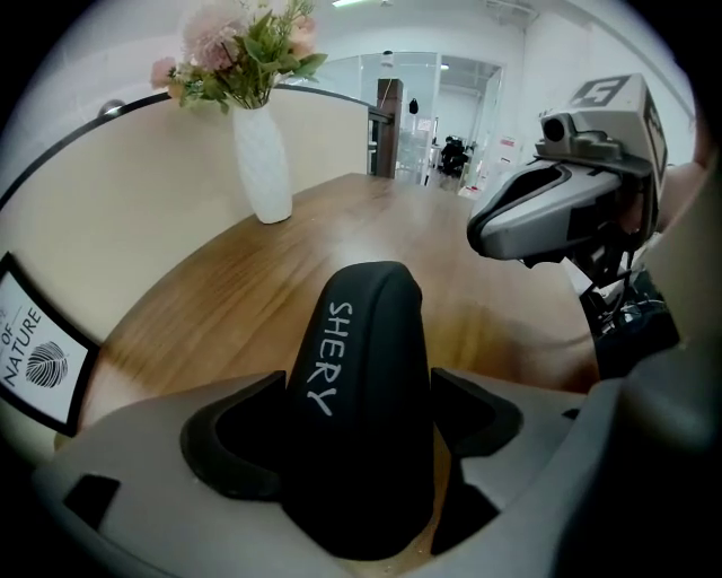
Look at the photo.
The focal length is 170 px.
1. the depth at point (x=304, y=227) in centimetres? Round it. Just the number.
25
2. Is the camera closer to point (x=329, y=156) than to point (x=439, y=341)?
no
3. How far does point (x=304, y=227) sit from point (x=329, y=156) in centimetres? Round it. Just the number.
36
